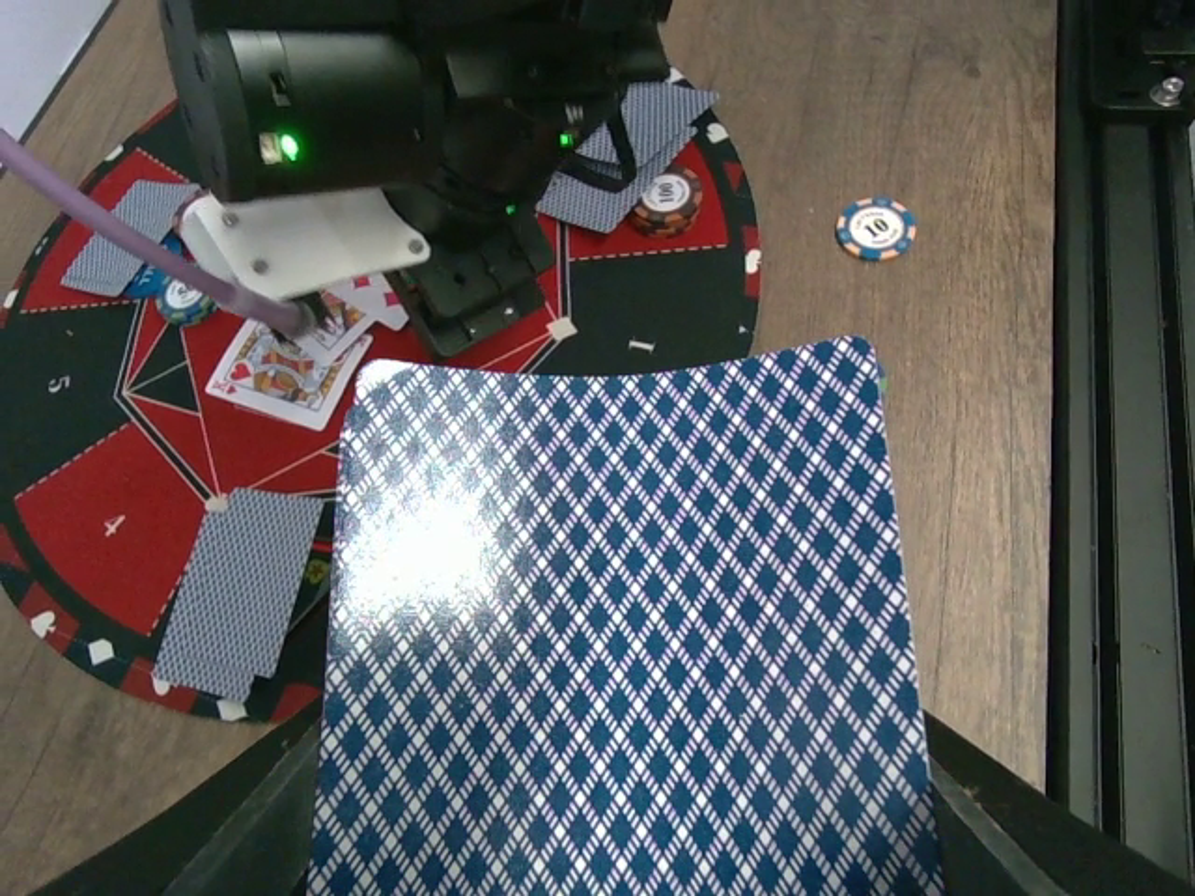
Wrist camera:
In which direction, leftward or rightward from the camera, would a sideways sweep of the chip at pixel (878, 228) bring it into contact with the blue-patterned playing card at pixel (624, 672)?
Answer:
Leftward.
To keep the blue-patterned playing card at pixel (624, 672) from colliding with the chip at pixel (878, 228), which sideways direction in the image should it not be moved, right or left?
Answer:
Right.
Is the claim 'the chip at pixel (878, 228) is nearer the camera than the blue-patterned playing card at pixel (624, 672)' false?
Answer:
Yes.
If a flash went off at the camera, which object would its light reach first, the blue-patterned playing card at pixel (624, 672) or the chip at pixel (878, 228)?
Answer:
The blue-patterned playing card.
